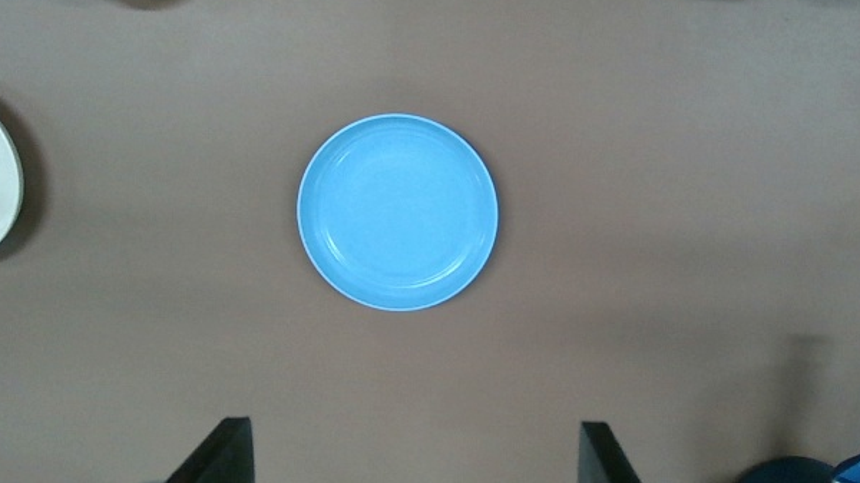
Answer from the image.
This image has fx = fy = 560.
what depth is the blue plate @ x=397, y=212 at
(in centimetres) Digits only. 56.4
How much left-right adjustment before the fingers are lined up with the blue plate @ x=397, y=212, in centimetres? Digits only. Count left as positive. 4.6
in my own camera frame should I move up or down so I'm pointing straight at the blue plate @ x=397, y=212 up
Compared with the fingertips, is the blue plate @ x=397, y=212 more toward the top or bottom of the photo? top
